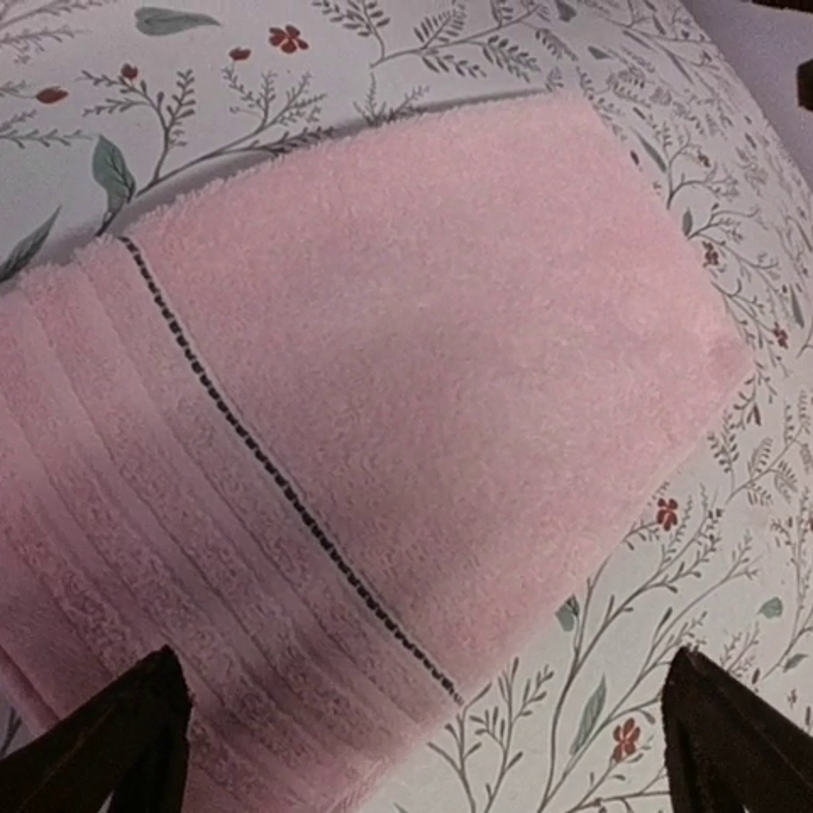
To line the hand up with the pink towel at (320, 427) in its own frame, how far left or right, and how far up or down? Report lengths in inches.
1.0 in to the left, then 0.8 in up

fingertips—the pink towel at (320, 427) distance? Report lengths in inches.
~2.7 in

